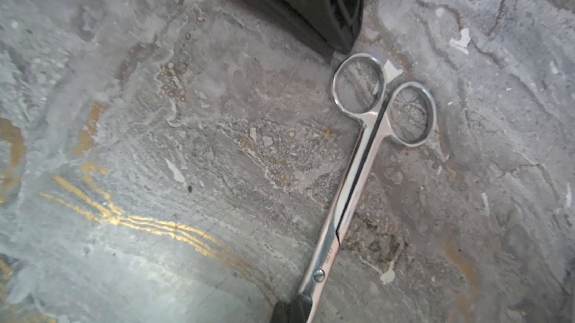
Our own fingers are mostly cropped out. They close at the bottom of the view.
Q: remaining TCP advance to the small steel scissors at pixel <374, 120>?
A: approximately 5.4 cm
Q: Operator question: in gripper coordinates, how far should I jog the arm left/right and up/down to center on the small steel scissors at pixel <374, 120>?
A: right: 4.6 cm / up: 6.1 cm
